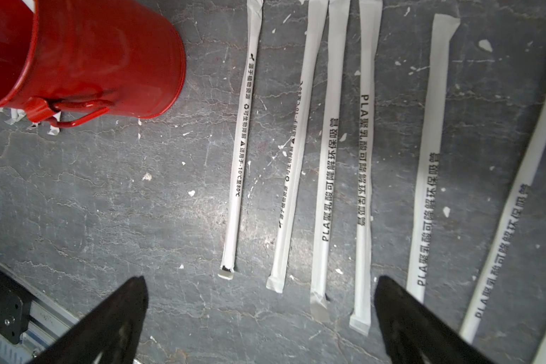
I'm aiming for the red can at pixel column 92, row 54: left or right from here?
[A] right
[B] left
[B] left
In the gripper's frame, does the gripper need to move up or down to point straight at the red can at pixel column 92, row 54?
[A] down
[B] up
[B] up
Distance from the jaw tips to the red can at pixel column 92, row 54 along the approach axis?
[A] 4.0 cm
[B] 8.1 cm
[B] 8.1 cm
